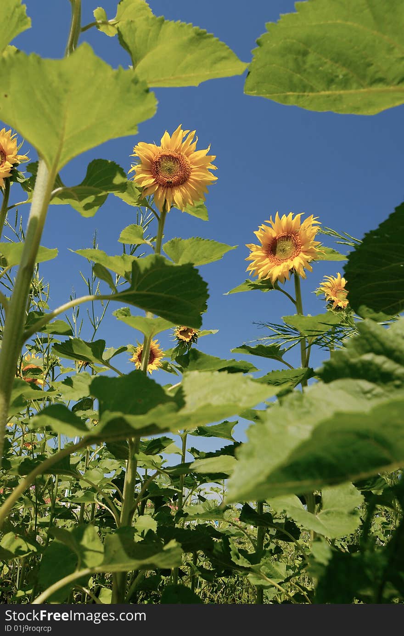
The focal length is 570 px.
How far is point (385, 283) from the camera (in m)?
0.764
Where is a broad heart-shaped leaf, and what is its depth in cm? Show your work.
Location: (168, 408)
Endpoints: (100, 409), (277, 391)
Size in the image = √((277 − 100)² + (409 − 391)²) = 178 px
True size ≈ 21.1 cm
Distance from the camera = focal length × true size ÷ size in the image = 570 × 21.1 ÷ 178 = 67.6 cm
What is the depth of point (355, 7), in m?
0.664
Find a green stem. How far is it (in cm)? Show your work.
Location: (300, 313)
Endpoints: (294, 272), (305, 385)
Size in the image = √((305 − 294)² + (385 − 272)²) = 114 px
True size ≈ 28.4 cm
Distance from the camera = focal length × true size ÷ size in the image = 570 × 28.4 ÷ 114 = 142.0 cm
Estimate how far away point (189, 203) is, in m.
1.396
